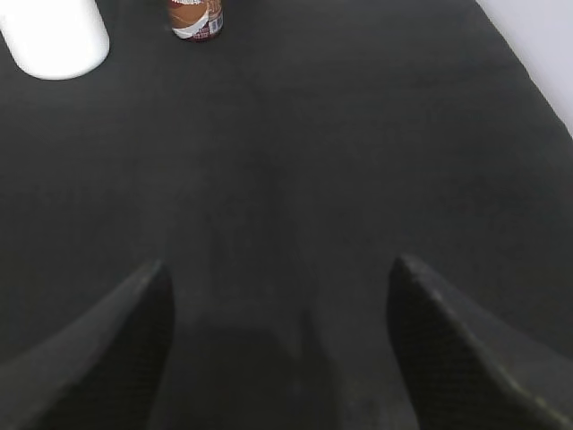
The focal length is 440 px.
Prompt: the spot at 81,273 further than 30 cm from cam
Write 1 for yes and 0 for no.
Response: 0

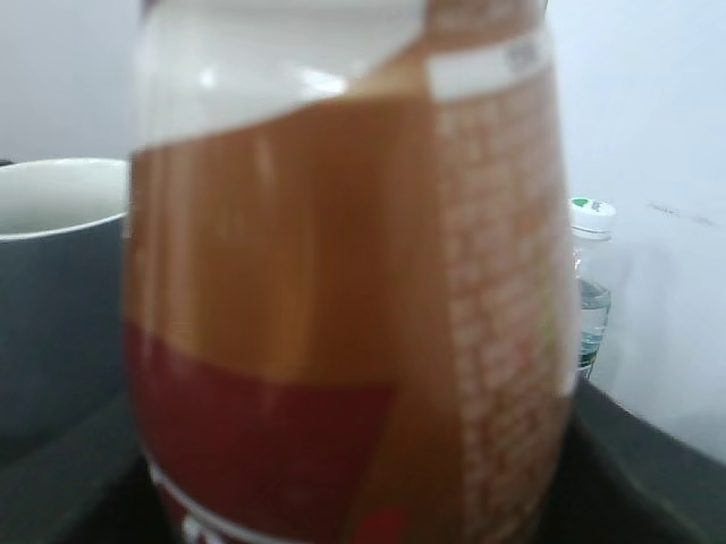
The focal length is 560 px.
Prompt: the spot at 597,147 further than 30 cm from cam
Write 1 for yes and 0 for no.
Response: 1

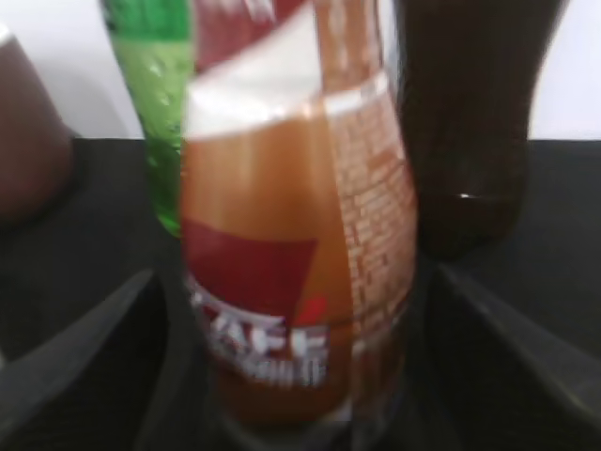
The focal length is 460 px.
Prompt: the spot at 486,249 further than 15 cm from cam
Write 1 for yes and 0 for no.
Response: 1

